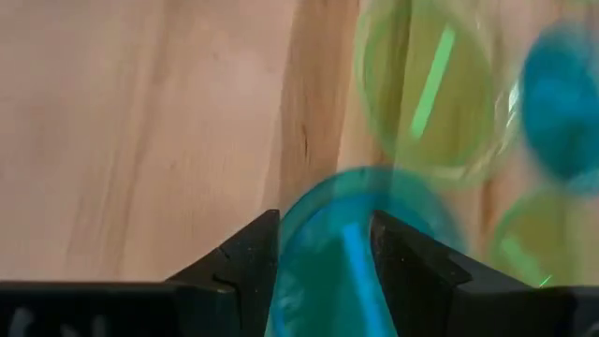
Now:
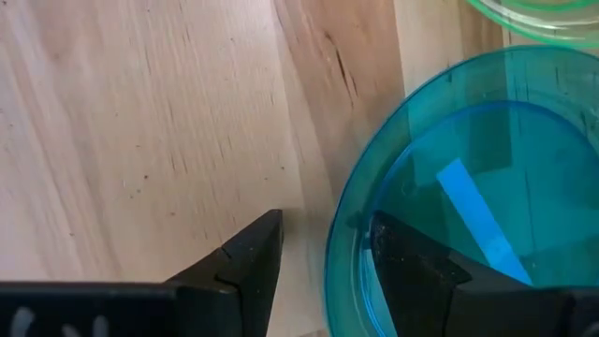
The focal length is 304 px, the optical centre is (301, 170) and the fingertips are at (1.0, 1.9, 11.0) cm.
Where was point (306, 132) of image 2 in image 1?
[274, 175]
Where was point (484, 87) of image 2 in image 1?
[378, 186]
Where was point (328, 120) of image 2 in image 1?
[289, 173]
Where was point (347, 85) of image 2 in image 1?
[306, 159]
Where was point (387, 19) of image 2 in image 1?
[337, 131]
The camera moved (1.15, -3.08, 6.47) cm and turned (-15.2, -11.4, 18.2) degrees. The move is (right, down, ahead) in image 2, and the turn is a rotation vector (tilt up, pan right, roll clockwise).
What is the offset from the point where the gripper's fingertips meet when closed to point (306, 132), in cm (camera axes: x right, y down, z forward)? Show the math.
In image 1: (274, 175)
Lens distortion: small
Without the rotation = (274, 175) rotated by (15.2, 11.4, -18.2) degrees = (324, 93)
Shift in y = 93 - 132 = -39 px
Pixels from centre = 93 - 170 = -77 px
Depth = (focal length * move down - pixels from centre * move ahead) / shift = (304 * (-3.08) - (-77) * 6.47) / (-39) = (-936.32 - (-498.19)) / (-39) = -438.13 / (-39) = 11.2 cm
Right of the camera = (x - centre x) * depth / focal length = (306 - 301) * 11.2 / 304 = 0.2 cm
Down from the camera = (y - centre y) * depth / focal length = (132 - 170) * 11.2 / 304 = -1.4 cm
From the fingertips = (right, down, depth) - fingertips = (0.2, -1.4, 11.2) - (1.0, 1.9, 11.0) = (-0.8, -3.3, 0.2) cm
Would closing now pinch that exact spot? no
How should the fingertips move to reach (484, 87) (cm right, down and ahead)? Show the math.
In image 1: (378, 186)
Lens distortion: small
Without the rotation = (378, 186) rotated by (15.2, 11.4, -18.2) degrees = (438, 65)
Shift in x = 438 - 484 = -46 px
Pixels from centre = 438 - 301 = 137 px
Depth = (focal length * move right - pixels from centre * move ahead) / shift = (304 * 1.15 - 137 * 6.47) / (-46) = (349.6 - 886.39) / (-46) = -536.79 / (-46) = 11.7 cm
Right of the camera = (x - centre x) * depth / focal length = (484 - 301) * 11.7 / 304 = 7.0 cm
Down from the camera = (y - centre y) * depth / focal length = (87 - 170) * 11.7 / 304 = -3.2 cm
From the fingertips = (right, down, depth) - fingertips = (7.0, -3.2, 11.7) - (1.0, 1.9, 11.0) = (6.0, -5.1, 0.7) cm
Would closing now pinch that exact spot? no
